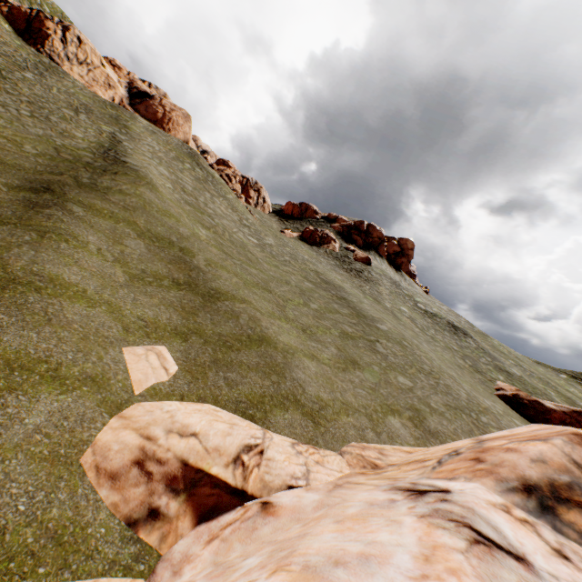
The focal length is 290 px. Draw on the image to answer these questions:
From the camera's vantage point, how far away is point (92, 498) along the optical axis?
17.0 feet

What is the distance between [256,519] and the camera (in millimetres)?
5461

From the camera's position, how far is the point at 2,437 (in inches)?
198

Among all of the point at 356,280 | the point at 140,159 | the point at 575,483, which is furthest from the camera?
the point at 356,280

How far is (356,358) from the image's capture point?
16.6 m

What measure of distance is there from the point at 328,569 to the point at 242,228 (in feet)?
98.2

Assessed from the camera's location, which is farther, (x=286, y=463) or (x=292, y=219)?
(x=292, y=219)

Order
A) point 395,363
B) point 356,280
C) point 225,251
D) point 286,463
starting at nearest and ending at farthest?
1. point 286,463
2. point 395,363
3. point 225,251
4. point 356,280

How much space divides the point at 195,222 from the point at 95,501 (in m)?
18.1

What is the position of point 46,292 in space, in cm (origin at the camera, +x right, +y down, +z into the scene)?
(-672, 4, 801)

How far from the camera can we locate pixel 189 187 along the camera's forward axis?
28.1 m

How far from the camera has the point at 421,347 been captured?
23906 mm

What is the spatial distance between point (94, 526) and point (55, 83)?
4077 cm

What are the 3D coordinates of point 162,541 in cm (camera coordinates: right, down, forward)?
(-232, 452, 525)

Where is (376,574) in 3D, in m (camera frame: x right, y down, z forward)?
(0.78, 2.59, 2.66)

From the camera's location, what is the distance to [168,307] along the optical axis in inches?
453

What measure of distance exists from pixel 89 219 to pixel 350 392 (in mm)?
13643

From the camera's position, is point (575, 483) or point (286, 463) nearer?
point (575, 483)

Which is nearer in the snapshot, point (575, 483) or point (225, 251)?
point (575, 483)

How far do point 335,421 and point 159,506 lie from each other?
21.3ft

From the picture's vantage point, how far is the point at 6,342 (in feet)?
20.7

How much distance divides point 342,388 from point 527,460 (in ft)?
25.7

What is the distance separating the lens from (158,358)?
8820mm
